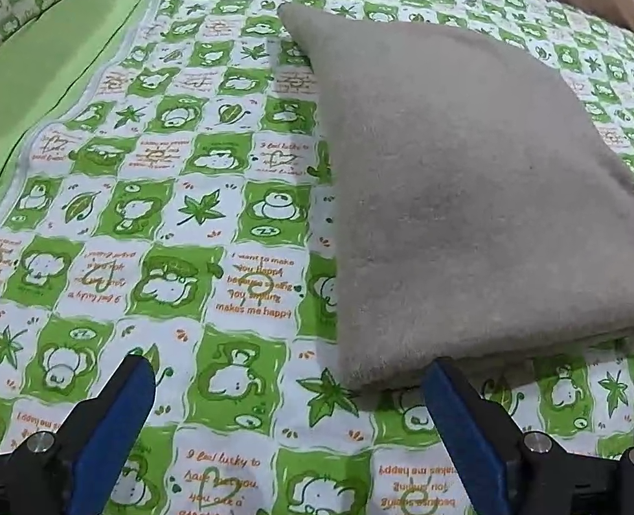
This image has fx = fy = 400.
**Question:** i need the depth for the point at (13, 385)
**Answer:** Roughly 14 cm from the viewpoint.

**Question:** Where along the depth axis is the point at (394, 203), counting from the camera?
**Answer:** 17 cm from the camera.

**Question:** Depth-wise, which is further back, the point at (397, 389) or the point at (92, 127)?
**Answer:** the point at (92, 127)

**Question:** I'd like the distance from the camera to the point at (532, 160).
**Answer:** Roughly 19 cm.

